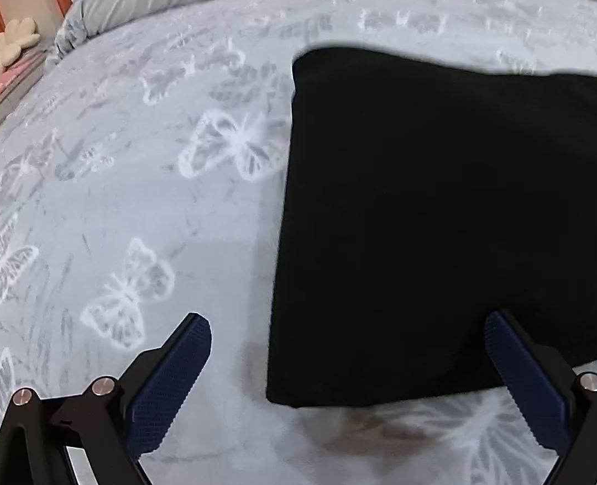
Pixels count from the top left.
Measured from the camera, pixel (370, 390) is twelve centimetres away.
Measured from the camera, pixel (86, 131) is thirty-five centimetres away.
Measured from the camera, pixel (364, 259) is thirteen centimetres away.
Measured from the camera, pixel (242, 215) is twenty-two centimetres away.
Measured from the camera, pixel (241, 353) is seventeen centimetres away.
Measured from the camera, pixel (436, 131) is sixteen centimetres away.
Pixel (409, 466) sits twelve centimetres from the camera.
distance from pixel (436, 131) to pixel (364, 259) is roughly eight centimetres
